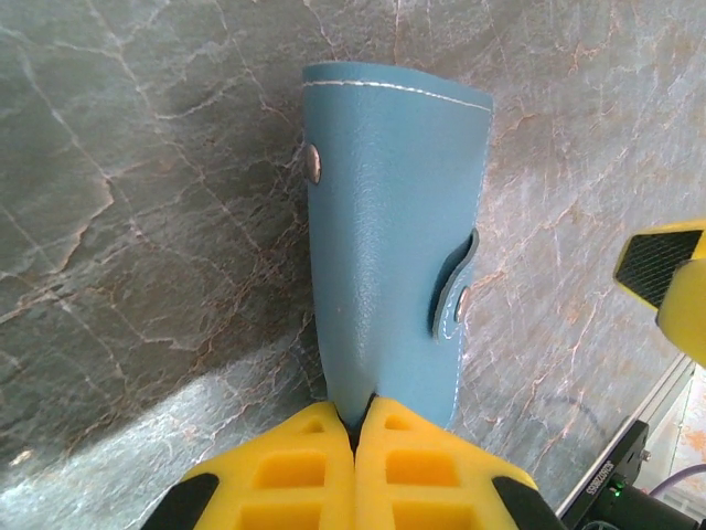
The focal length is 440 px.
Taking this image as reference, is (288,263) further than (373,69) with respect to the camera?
Yes

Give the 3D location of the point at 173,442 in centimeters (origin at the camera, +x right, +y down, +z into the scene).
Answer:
(-4.1, 4.1, 10.2)

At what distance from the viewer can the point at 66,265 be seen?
79 mm

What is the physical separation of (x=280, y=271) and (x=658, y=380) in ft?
1.59

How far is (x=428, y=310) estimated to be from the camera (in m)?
0.11

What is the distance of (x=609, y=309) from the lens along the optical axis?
0.939 ft

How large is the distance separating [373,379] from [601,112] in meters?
0.19

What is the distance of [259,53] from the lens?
0.305ft

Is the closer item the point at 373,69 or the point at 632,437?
the point at 373,69

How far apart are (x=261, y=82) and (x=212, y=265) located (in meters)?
0.04

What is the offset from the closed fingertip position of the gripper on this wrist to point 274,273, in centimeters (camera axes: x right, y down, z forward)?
(-2.0, -3.3, 1.5)

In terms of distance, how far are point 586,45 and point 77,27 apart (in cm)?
19.2

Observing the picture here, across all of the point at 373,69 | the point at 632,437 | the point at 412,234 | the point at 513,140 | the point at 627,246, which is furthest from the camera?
the point at 632,437

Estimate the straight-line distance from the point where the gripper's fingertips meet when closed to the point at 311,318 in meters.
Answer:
0.04

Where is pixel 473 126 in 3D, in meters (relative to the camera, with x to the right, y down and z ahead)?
(0.030, -0.033, 0.103)

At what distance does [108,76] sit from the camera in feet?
0.25

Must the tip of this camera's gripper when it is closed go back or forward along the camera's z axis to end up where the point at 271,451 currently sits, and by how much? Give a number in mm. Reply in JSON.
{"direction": "back", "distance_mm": 23}

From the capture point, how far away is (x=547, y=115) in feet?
0.58

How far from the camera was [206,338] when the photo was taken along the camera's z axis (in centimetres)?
10.1

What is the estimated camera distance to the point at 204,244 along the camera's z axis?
0.312 feet

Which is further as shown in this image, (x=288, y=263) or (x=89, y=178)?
(x=288, y=263)

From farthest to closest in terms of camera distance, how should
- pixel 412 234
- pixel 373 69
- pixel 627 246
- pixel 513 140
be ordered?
pixel 513 140
pixel 627 246
pixel 412 234
pixel 373 69

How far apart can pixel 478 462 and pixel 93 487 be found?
0.264 ft

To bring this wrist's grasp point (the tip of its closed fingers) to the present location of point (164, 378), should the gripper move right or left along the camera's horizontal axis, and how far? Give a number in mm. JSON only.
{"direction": "left", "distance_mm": 42}

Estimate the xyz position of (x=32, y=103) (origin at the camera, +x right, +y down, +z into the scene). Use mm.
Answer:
(-52, -27, 70)

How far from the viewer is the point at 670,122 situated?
0.907ft
